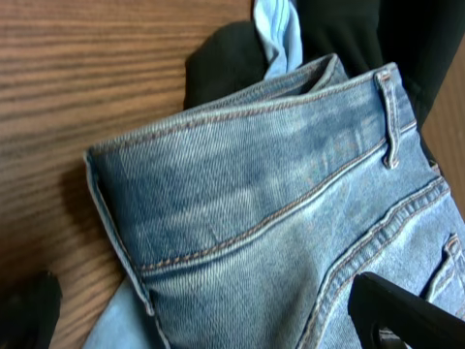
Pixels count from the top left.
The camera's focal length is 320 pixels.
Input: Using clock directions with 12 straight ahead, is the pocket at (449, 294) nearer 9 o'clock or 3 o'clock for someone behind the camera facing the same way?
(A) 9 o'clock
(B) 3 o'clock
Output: (B)
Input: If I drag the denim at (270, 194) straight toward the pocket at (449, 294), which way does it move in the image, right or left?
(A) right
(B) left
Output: (A)
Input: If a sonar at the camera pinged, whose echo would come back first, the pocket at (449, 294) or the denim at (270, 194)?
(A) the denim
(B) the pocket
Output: (A)
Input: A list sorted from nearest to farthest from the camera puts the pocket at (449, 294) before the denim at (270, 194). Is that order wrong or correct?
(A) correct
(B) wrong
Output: (B)
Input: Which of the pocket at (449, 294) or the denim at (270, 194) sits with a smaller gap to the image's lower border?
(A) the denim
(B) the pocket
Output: (B)
